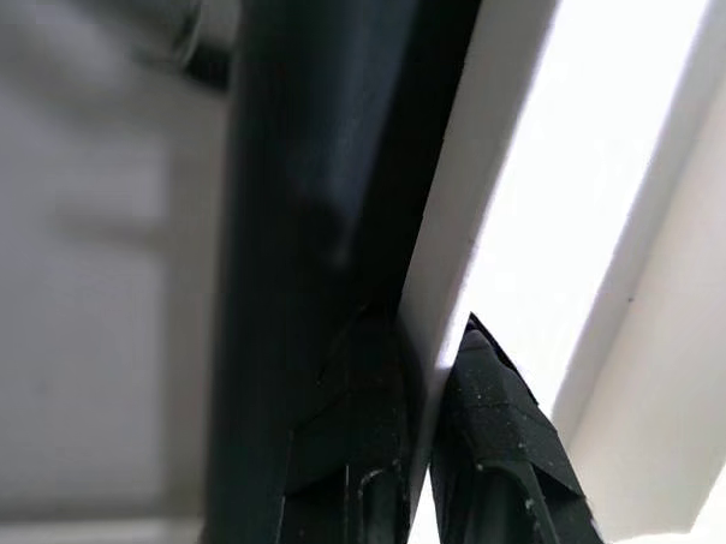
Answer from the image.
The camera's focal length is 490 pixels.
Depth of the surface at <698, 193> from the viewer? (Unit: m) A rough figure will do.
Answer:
0.14 m
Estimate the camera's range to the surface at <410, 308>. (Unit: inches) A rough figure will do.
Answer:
3 in
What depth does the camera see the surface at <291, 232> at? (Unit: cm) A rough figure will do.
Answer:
9 cm
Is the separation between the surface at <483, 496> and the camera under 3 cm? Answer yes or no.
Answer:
no
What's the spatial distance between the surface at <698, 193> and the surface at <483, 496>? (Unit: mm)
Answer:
121 mm
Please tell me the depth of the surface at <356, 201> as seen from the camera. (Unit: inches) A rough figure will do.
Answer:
4 in
